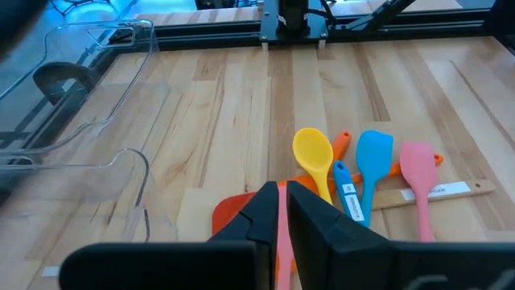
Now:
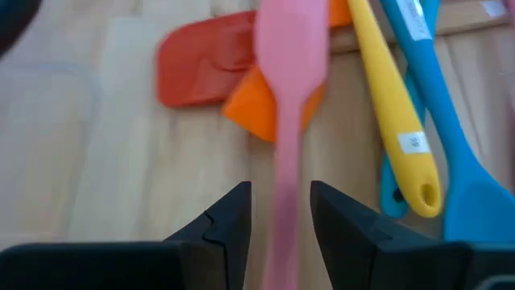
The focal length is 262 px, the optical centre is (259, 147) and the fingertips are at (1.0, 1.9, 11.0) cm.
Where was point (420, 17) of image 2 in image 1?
[357, 206]
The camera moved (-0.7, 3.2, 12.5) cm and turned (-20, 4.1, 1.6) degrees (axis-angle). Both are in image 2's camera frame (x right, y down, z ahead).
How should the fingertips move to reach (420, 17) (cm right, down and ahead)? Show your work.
Same point in image 1: (357, 206)
Lens distortion: small
With the camera's turn undone = (357, 206) rotated by (20, -4.1, -1.6) degrees = (335, 111)
Parallax in y = 111 - 17 = 94 px
Pixels from centre = 111 - 147 = -36 px
Depth = (focal length * move down - pixels from centre * move ahead) / parallax = (262 * 3.2 - (-36) * 12.5) / 94 = (838.4 - (-450)) / 94 = 1288.4 / 94 = 13.7 cm
Right of the camera ~ 8.6 cm
Down from the camera ~ -6.9 cm
From the fingertips = (right, down, depth) - fingertips = (8.6, -6.9, 13.7) - (1.0, 1.9, 11.0) = (7.6, -8.8, 2.7) cm
Between the fingers? no
